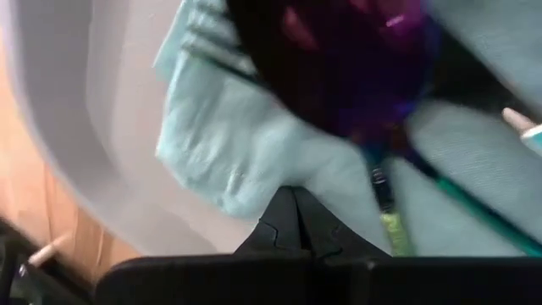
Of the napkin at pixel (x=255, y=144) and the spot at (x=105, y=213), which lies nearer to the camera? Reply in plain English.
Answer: The napkin at pixel (x=255, y=144) is nearer the lens.
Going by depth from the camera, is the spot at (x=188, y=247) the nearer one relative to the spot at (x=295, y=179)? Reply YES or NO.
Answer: NO
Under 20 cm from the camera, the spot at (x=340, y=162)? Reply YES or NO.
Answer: YES
